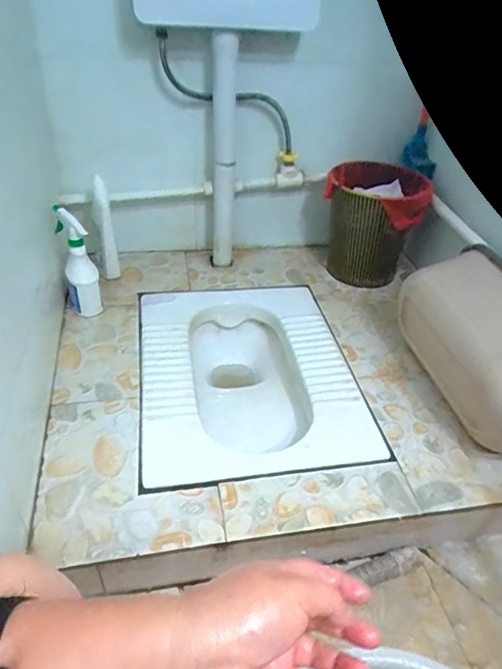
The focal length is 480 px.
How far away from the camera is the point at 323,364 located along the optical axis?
39.22 inches

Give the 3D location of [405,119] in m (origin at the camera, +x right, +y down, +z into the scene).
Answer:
(0.382, -0.533, 1.197)

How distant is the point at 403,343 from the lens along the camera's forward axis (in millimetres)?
1058

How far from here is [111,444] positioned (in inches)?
31.47

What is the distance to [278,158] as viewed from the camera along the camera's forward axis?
1169mm

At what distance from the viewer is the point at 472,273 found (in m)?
0.87

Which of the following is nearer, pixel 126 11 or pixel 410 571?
pixel 410 571

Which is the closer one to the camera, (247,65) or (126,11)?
(126,11)

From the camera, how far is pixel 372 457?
810mm

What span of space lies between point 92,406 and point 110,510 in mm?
220

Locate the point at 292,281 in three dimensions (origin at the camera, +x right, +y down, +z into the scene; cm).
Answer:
(10.8, -13.6, 124.8)

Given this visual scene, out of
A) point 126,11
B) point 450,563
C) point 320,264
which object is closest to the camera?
point 450,563

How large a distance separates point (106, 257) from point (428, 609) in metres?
0.95

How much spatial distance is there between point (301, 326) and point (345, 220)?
0.27 metres

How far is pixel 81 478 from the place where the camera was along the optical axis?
2.428 feet

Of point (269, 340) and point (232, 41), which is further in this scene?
point (269, 340)

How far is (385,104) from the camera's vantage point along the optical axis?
1181mm

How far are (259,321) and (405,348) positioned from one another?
34.6 cm

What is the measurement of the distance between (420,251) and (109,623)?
1.19 m

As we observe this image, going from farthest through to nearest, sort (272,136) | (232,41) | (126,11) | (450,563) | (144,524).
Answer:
1. (272,136)
2. (232,41)
3. (126,11)
4. (450,563)
5. (144,524)

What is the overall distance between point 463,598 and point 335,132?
40.41 inches

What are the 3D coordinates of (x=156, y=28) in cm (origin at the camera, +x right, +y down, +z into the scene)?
(-19.3, -62.2, 98.2)

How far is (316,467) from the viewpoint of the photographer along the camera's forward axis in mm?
785
